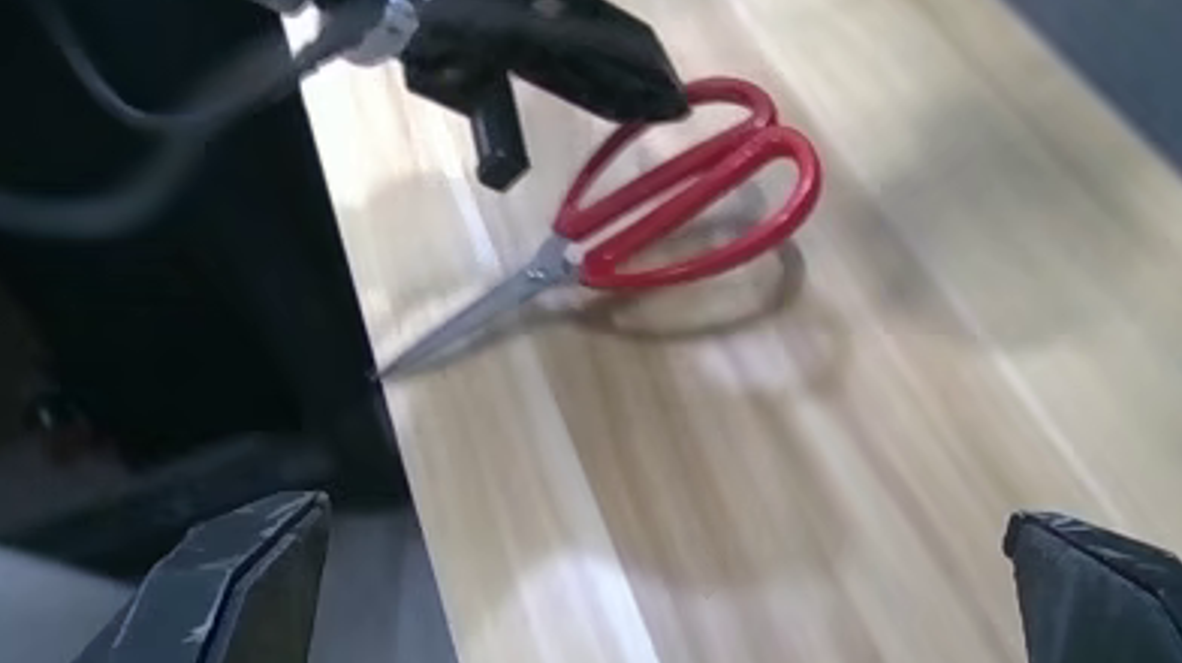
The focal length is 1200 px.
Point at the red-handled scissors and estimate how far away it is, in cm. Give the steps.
Position in the image: (601, 236)
Opposite edges: (407, 369), (791, 129)
Apparent size = sqrt((791 - 407)^2 + (369 - 129)^2) = 453 px
Actual size: about 15.1 cm
Depth = focal length * actual size / apparent size = 1200 * 15.1 / 453 = 40.0 cm
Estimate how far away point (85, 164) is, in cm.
86.4
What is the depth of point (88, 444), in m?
1.176
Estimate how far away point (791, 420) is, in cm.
37.4
